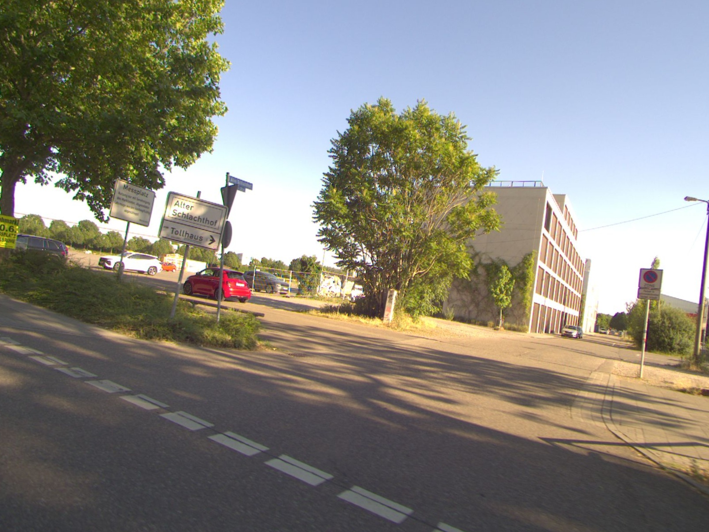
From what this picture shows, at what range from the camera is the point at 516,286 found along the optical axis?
44373mm

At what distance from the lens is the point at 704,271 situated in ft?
69.4

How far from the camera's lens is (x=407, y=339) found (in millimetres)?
15443

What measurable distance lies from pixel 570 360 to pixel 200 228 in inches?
543

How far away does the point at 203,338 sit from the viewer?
9.11 meters

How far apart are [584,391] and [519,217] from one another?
126ft

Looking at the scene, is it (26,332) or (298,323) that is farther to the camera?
(298,323)

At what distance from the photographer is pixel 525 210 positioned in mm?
44883

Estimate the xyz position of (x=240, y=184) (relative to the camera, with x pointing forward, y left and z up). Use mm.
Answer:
(10310, 2636, 1827)

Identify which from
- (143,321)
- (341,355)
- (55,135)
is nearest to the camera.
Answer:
(143,321)

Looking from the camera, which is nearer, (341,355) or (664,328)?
(341,355)

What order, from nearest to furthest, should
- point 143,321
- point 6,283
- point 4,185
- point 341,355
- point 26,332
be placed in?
point 26,332, point 143,321, point 341,355, point 6,283, point 4,185

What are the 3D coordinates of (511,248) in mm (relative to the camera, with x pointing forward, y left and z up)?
(45117, -16430, 1727)

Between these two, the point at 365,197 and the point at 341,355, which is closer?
the point at 341,355

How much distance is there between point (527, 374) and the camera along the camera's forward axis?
1100cm

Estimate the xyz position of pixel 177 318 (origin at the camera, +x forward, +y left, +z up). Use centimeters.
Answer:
(1033, 413, -117)

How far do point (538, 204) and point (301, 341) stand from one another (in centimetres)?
3884

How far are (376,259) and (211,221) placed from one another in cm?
1105

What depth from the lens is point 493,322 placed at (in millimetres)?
45034

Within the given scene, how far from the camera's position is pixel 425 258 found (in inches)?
780

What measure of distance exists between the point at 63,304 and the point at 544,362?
1372 cm

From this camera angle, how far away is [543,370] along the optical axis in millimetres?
12050

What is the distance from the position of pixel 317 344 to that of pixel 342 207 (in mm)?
8002
